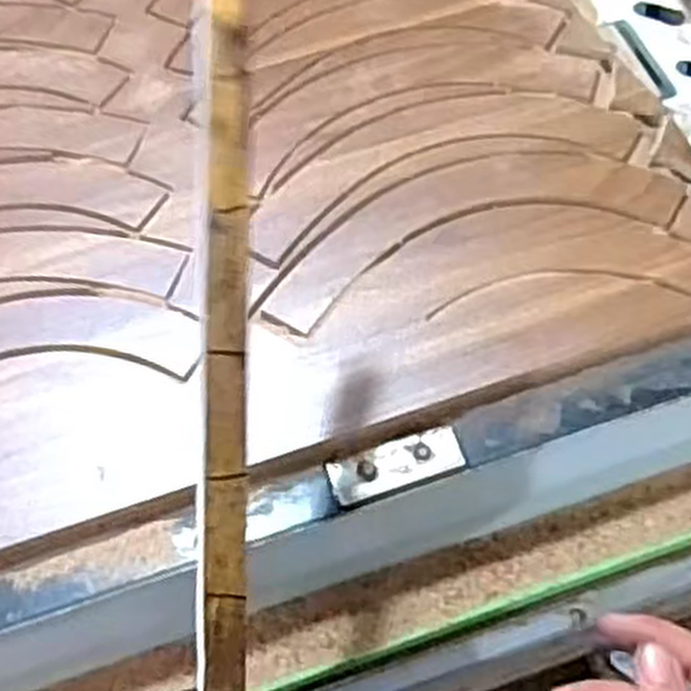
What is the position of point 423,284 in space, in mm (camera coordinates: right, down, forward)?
(59, -47, 733)

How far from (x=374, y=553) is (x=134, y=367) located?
0.805ft

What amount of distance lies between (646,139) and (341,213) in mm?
263

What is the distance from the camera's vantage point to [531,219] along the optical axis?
2.470 feet

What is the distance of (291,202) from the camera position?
2.519 feet

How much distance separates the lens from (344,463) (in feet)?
2.28

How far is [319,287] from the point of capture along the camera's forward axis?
73.3 centimetres

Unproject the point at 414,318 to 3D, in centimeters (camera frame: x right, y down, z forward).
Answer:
(5.2, -2.1, 72.2)

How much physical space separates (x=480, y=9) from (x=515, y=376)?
36.2 centimetres

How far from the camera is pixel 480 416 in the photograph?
705mm

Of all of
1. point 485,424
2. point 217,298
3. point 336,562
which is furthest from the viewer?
point 336,562

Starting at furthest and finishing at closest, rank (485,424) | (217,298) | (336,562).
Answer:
(336,562)
(485,424)
(217,298)

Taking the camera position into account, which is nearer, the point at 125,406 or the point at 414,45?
the point at 125,406

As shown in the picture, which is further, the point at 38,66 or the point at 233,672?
the point at 38,66

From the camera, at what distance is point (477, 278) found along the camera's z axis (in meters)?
0.73

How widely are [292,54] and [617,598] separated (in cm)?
60.7

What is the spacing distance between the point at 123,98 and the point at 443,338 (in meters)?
0.36

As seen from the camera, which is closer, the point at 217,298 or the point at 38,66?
the point at 217,298

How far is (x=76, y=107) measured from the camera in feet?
2.72

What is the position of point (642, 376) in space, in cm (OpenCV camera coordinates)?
(21.7, 2.1, 71.6)

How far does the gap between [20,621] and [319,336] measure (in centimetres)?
28.6

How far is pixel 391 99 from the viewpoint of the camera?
0.82m

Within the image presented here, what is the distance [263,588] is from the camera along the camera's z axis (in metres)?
0.78
